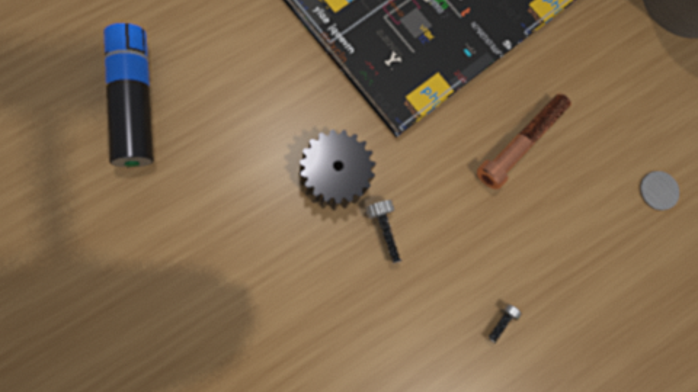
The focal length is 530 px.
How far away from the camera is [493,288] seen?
28.0 centimetres

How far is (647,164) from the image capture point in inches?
11.92

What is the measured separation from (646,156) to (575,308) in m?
0.096

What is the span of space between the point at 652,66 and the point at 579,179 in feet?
0.274

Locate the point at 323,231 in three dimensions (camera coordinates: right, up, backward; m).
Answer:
(-0.013, -0.018, -0.275)

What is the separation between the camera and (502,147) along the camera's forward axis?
0.294m

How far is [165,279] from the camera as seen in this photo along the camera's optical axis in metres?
0.261

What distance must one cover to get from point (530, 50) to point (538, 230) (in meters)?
0.103

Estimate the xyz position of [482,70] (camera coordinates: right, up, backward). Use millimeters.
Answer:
(74, 70, -300)

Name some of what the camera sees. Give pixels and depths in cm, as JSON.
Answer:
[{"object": "book", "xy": [431, 5], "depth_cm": 29.2}, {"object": "battery", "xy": [128, 96], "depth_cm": 25.4}, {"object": "gear", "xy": [330, 180], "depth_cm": 25.6}, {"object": "coin", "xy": [659, 190], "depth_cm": 29.8}, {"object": "bolt", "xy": [503, 323], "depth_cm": 27.1}]

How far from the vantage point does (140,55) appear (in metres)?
0.262

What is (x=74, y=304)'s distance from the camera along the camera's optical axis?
254 mm

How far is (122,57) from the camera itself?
25.7 centimetres

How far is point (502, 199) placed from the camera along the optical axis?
0.949 ft
